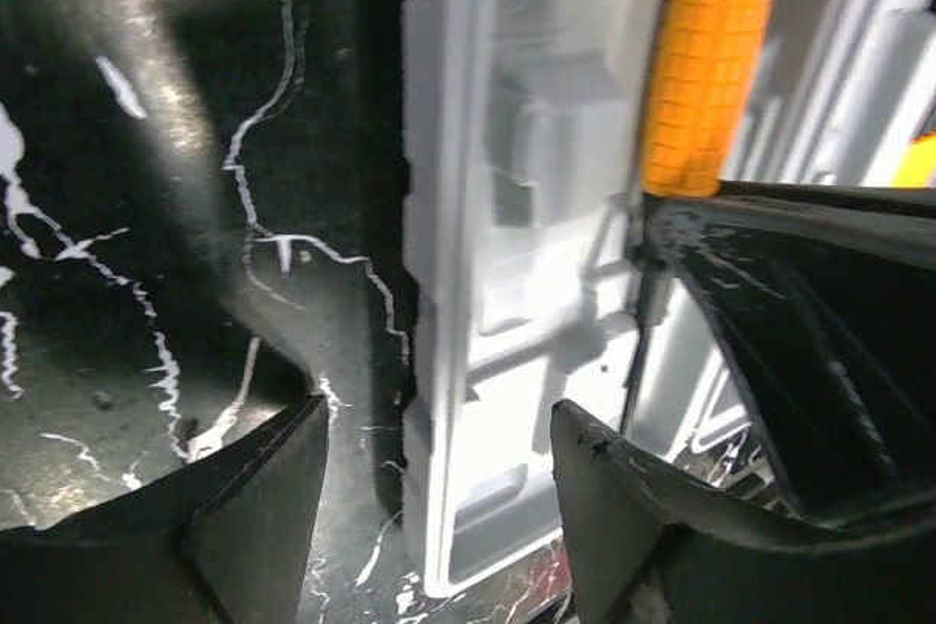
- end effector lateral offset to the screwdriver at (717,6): Right 6.1 centimeters.
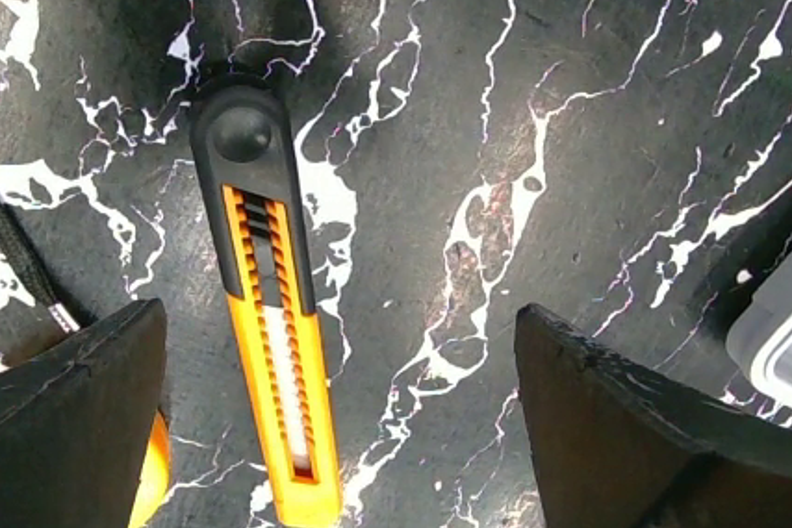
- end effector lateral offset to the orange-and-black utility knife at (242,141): Left 2.4 centimeters.
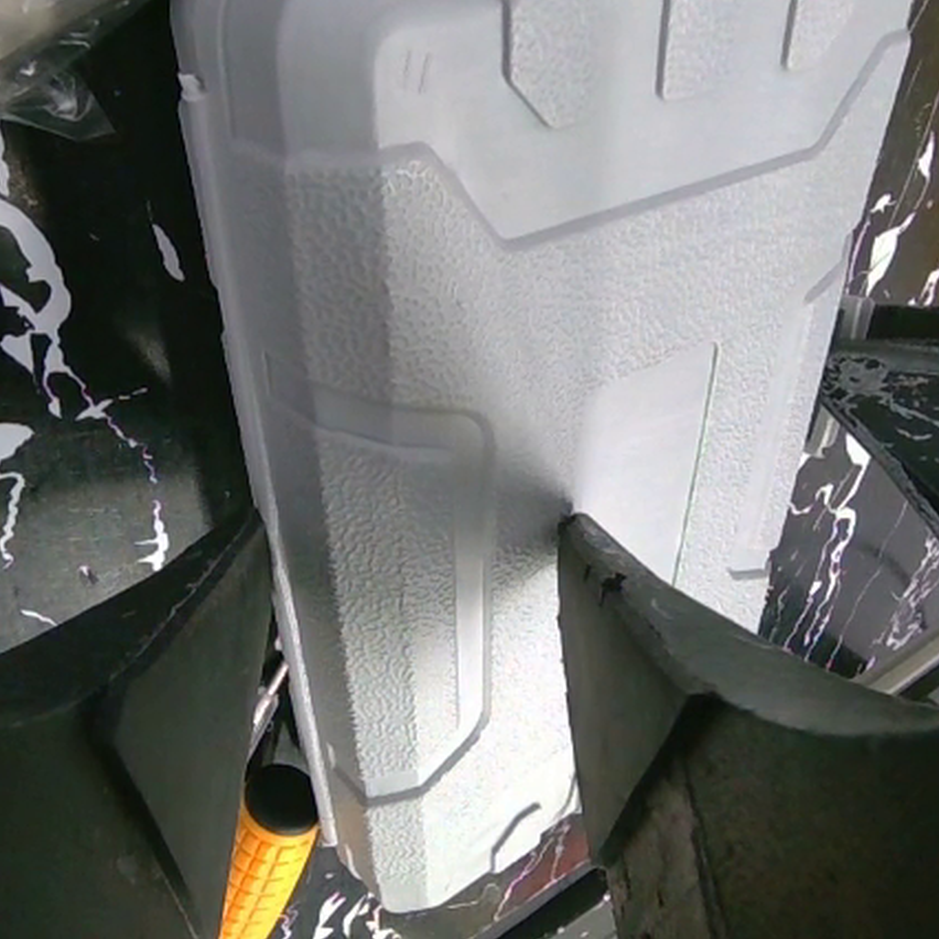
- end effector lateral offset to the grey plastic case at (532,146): Right 1.5 centimeters.
